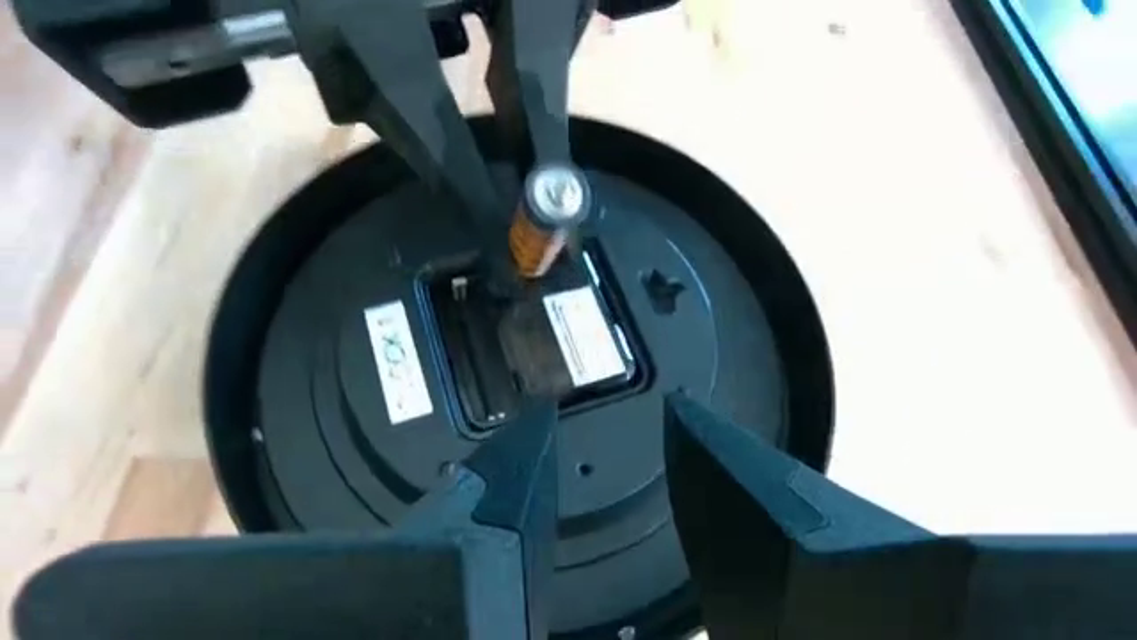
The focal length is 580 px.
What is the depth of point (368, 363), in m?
0.180
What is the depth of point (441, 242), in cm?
20.6
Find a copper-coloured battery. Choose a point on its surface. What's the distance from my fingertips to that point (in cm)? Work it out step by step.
Where the fingertips would meet: pixel (622, 420), depth ≈ 10.9 cm
Copper-coloured battery: pixel (555, 205), depth ≈ 12.0 cm
Ahead = object depth − fingertip depth = 12.0 − 10.9 = 1.1 cm
Right of the fingertips ≈ -1.3 cm
Down from the fingertips ≈ -4.3 cm
Distance = √(ahead² + right² + down²) = √(1.1² + (-1.3)² + (-4.3)²) = 4.6 cm
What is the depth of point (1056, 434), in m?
0.229
